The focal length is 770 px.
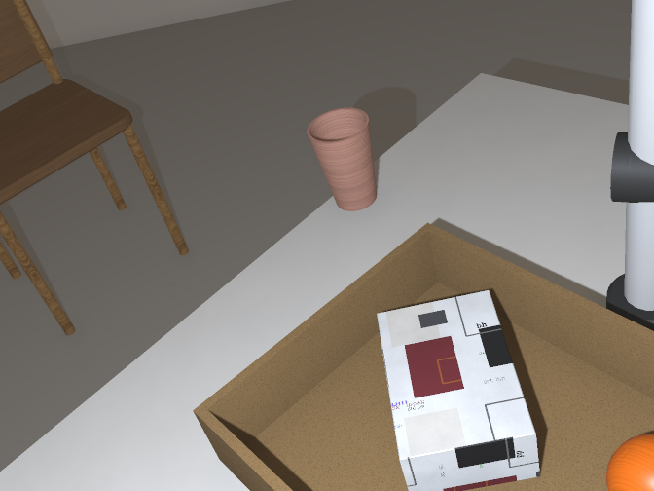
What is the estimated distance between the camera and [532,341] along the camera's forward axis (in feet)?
2.417

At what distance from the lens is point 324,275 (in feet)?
2.892

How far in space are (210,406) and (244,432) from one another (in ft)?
0.191

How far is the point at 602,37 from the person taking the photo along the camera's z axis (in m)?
2.598

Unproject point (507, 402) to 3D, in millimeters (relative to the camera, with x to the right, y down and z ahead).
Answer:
(144, 126, 619)

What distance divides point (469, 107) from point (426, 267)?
1.177ft

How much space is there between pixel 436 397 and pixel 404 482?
8.0 centimetres

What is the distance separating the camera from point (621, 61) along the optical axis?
96.79 inches

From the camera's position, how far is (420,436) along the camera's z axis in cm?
61.4

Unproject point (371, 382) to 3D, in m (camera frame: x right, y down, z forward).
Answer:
(0.043, 0.131, 0.745)

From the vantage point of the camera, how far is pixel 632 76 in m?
0.570

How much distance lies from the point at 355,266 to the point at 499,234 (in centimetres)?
16.5

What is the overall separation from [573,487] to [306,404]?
25.4cm

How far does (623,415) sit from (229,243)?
165.4cm

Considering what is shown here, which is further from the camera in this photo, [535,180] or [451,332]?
[535,180]

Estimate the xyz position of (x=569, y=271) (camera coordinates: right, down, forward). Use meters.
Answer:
(0.250, 0.027, 0.799)

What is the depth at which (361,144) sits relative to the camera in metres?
0.896

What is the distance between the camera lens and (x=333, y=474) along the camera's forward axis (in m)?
0.676

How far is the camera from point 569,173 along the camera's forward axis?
91.7cm
